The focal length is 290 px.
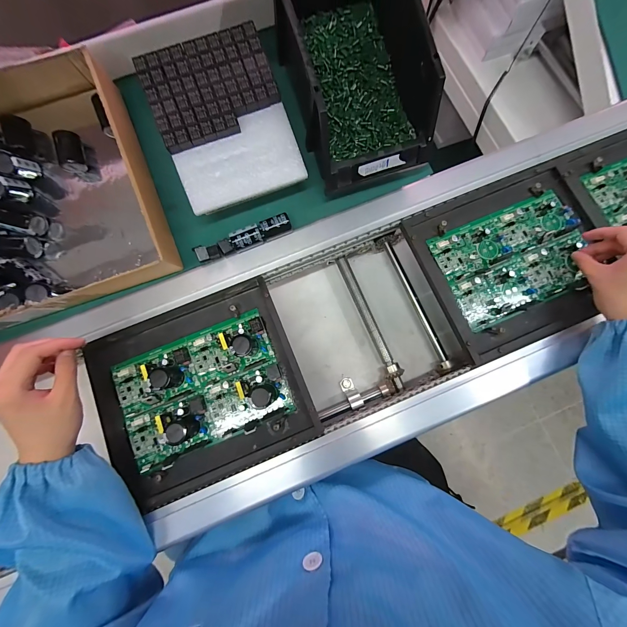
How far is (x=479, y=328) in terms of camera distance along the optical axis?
1.330ft

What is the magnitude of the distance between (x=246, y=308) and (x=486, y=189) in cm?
40.9

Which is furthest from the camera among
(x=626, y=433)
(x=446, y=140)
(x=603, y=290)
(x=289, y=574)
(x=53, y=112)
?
(x=446, y=140)

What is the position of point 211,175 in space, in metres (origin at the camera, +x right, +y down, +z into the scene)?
(-0.130, -0.176, 0.364)

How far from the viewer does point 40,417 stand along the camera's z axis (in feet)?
0.942

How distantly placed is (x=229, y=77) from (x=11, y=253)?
0.372m

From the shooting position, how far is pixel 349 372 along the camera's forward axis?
0.496 meters

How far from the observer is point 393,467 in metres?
0.417

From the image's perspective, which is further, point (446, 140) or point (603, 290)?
point (446, 140)

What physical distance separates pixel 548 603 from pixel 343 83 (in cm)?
58.3

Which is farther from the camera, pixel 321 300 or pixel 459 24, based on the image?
pixel 459 24

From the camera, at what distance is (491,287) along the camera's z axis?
0.415 m

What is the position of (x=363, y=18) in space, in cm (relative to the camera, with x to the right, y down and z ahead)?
(6.9, -40.6, 39.3)

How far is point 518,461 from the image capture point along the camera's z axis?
108.2 cm

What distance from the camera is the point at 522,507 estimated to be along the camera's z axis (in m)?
1.037

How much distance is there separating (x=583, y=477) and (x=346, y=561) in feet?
1.085

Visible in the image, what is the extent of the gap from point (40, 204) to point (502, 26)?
0.879 m

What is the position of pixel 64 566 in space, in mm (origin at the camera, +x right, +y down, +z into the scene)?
(-253, 257, 289)

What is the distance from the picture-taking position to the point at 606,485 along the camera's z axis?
0.343 metres

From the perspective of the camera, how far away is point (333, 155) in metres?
0.395

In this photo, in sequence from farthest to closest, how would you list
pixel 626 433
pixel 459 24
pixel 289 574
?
pixel 459 24 > pixel 626 433 > pixel 289 574

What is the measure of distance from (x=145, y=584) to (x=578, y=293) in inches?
26.94

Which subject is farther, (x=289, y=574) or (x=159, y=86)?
(x=159, y=86)
